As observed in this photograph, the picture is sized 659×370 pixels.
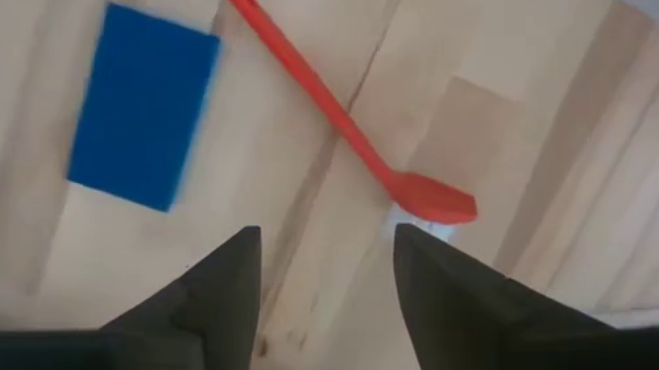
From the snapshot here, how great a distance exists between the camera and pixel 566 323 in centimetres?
6.3

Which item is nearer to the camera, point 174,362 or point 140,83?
point 174,362

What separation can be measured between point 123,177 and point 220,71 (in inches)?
3.24

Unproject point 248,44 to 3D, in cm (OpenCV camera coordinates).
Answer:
(-4.6, -8.0, 23.5)

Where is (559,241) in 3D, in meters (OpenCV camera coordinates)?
(0.144, 0.035, 0.282)

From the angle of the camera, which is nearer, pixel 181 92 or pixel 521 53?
pixel 181 92

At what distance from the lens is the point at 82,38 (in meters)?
0.225

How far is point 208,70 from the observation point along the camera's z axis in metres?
0.225

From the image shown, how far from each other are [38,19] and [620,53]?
33.3 cm

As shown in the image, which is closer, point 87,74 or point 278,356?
point 87,74

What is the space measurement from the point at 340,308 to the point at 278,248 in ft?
0.190

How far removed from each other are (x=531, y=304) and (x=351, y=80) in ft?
0.640

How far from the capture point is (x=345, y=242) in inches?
10.61

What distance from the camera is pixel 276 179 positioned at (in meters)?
0.256

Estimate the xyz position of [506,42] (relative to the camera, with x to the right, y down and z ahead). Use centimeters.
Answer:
(10.1, -8.2, 24.9)

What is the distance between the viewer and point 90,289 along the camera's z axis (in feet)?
0.854

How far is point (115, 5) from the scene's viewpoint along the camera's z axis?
0.213 meters

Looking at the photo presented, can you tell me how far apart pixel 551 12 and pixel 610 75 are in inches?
2.07

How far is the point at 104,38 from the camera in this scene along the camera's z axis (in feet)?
0.710

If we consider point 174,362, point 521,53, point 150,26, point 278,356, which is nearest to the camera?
point 174,362

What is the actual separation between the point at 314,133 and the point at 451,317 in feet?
0.602

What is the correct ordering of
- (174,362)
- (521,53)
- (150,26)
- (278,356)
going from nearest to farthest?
(174,362)
(150,26)
(521,53)
(278,356)

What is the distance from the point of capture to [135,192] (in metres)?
0.237
